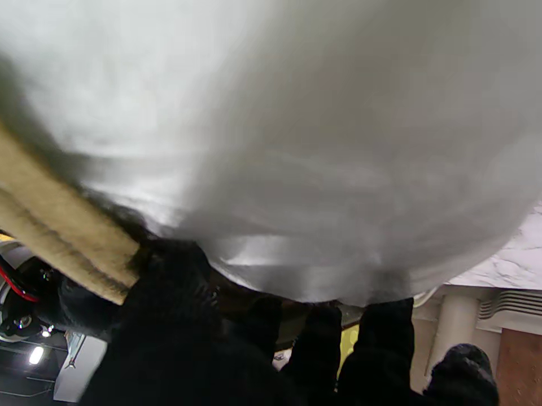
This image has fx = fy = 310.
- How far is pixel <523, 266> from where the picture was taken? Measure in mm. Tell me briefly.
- I'd say 335 mm.
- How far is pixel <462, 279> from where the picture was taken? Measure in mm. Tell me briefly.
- I'd say 445 mm.
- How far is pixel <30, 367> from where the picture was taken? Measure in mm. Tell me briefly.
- I'd say 4814 mm.
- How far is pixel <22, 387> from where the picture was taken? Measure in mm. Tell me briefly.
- I'd say 4685 mm.
